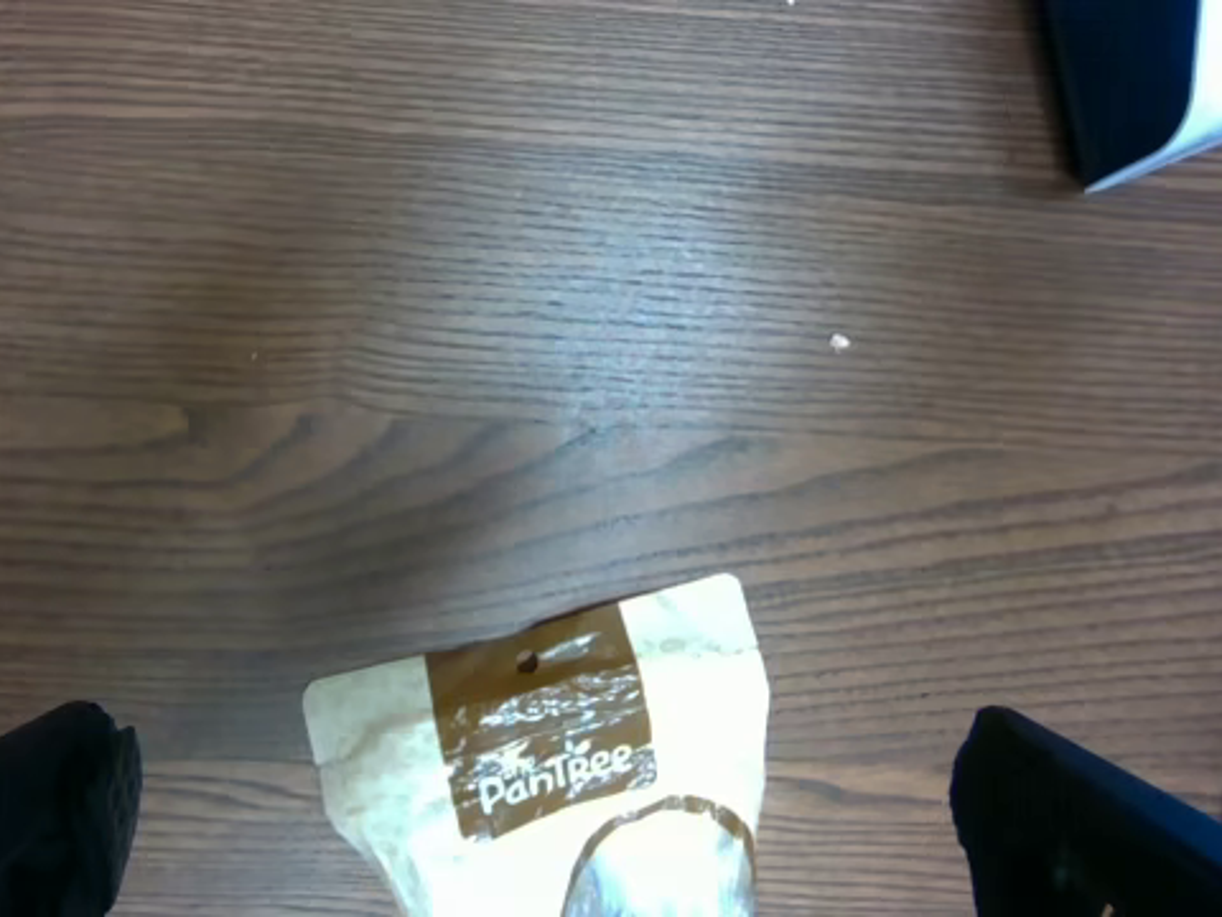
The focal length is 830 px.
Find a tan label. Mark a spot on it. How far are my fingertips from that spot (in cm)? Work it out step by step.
Where the fingertips would meet: at (508, 754), depth ≈ 9.5 cm
Tan label: at (540, 689), depth ≈ 27.4 cm
Ahead = object depth − fingertip depth = 27.4 − 9.5 = 17.9 cm
Right of the fingertips ≈ 0.9 cm
Down from the fingertips ≈ 4.2 cm
Straight-line distance = √(ahead² + right² + down²) = √(17.9² + 0.9² + 4.2²) = 18.4 cm
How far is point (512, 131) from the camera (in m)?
0.263
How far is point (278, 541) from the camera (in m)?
0.275
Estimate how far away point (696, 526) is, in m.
0.286
